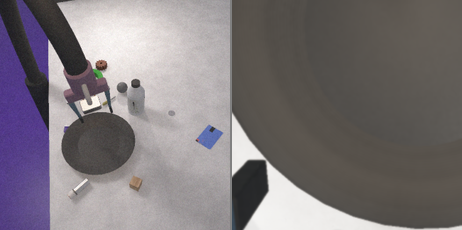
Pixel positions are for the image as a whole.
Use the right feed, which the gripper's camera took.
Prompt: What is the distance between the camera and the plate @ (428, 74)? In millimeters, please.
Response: Approximately 208 mm.

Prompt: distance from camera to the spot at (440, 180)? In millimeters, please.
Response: Its depth is about 221 mm.

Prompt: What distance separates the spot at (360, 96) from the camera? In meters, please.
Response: Close to 0.22 m.

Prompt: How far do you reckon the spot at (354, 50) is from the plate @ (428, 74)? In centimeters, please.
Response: approx 5 cm

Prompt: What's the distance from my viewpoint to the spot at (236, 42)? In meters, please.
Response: Approximately 0.21 m.

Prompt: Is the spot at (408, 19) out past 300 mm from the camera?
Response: no

